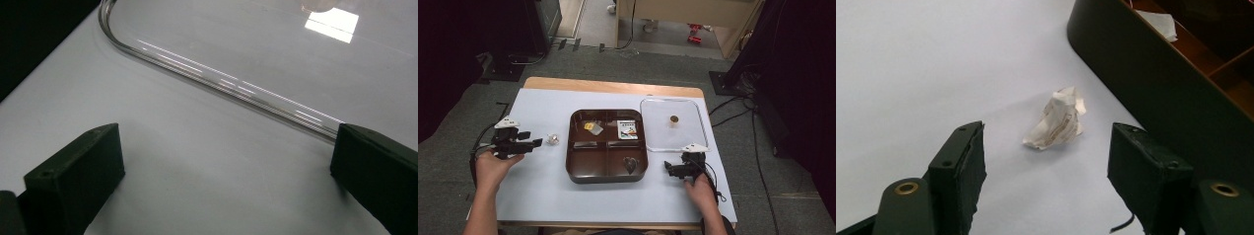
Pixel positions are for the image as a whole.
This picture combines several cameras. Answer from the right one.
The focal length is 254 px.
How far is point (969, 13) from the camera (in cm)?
22.6
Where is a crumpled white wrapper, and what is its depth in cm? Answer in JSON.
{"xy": [1058, 118], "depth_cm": 15.4}
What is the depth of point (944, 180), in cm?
7.0
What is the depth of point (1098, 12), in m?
0.181
